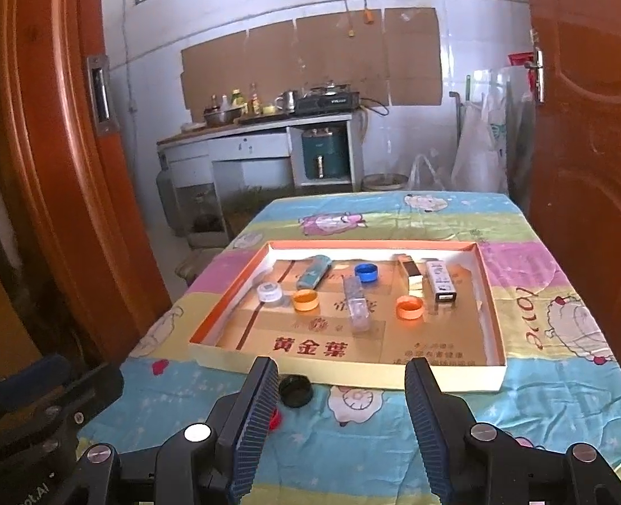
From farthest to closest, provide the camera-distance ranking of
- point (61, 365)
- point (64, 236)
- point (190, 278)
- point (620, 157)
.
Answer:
point (190, 278)
point (620, 157)
point (64, 236)
point (61, 365)

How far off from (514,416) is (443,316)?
0.465 feet

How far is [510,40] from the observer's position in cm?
160.9

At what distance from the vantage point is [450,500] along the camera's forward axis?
5.7 centimetres

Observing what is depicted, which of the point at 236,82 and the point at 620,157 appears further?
the point at 236,82

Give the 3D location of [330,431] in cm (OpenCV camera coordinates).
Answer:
(1.4, 14.2, 25.0)

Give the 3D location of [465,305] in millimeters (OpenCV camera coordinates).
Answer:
(173, 58, 357)

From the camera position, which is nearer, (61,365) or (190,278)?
(61,365)

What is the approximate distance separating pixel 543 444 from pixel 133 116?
310.3cm

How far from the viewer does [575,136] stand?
2.173 feet

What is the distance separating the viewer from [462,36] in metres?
1.692

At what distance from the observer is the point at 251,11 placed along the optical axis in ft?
6.311

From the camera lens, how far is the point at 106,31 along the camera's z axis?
7.048ft

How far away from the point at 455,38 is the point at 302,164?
4.131ft

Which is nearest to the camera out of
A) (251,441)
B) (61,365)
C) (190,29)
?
(251,441)

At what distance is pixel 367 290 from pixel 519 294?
18.9cm

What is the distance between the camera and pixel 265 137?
1.786 metres

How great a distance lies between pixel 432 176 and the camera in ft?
4.513

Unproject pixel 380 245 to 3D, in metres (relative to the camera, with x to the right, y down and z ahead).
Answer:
(0.095, -0.010, 0.464)

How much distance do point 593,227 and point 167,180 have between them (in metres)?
2.424

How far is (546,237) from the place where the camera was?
2.971ft

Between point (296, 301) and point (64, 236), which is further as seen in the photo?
point (296, 301)

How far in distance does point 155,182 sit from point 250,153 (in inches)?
49.35
